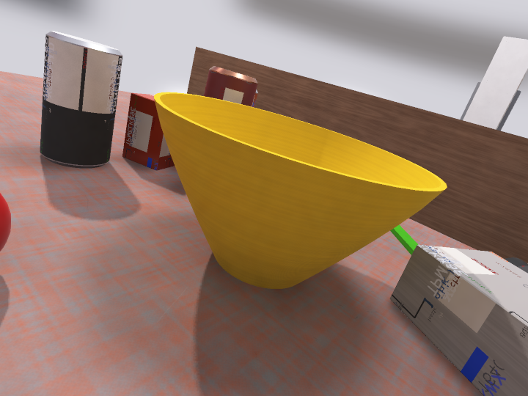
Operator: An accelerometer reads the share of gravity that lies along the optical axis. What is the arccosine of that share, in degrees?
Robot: 71
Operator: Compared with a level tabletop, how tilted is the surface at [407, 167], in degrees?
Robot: 67
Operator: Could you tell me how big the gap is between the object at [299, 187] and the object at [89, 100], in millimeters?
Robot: 107
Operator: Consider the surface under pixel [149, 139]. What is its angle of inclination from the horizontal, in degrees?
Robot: 90
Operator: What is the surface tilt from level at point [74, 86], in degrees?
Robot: 90
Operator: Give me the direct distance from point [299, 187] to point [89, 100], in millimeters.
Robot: 262
